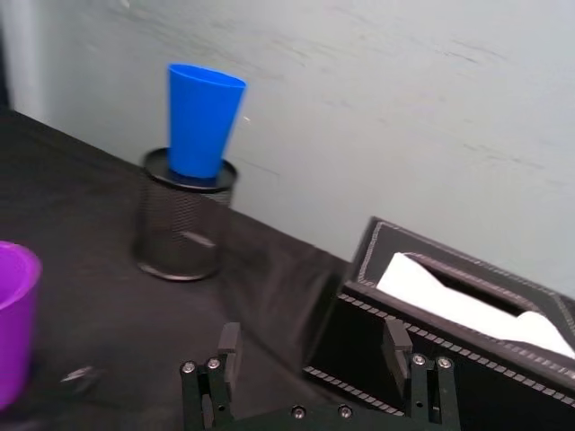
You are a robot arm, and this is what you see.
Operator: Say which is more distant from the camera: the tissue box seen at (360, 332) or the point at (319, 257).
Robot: The point at (319, 257) is farther.
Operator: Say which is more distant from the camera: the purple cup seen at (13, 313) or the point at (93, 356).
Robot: The point at (93, 356) is farther.
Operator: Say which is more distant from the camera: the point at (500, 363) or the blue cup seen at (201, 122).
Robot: The blue cup seen at (201, 122) is farther.
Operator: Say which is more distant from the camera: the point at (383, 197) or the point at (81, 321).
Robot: The point at (383, 197) is farther.
